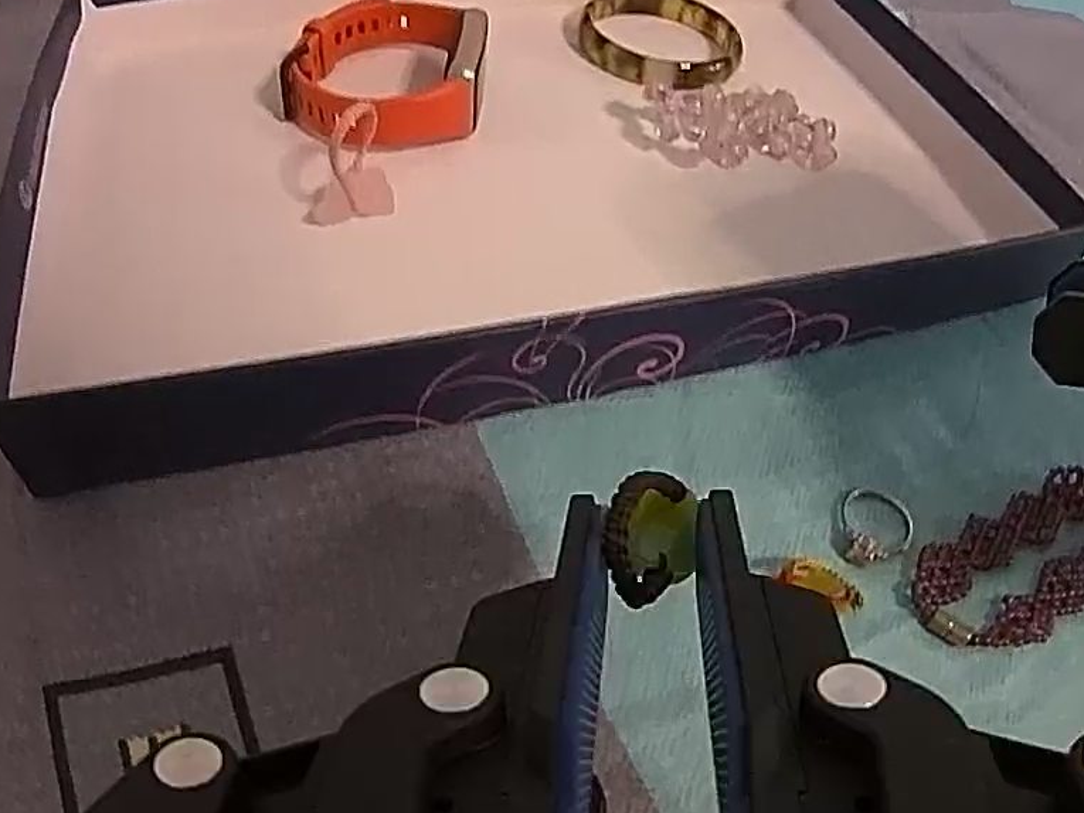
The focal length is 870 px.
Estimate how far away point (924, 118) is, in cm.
30.8
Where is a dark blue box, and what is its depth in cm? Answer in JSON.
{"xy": [496, 381], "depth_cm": 17.9}
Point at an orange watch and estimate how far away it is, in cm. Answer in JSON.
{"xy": [383, 70], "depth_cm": 26.9}
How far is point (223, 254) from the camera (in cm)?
20.2
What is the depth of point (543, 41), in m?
0.302
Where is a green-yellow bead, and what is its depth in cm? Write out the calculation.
Pixel: (648, 544)
Edges: (645, 605), (654, 472)
Span in pixels = sqrt((654 - 645)^2 + (605 - 472)^2) = 133 px
Real span ≈ 2.0 cm
Distance = focal length * real span / span in pixels = 870 * 2.0 / 133 = 13.1 cm
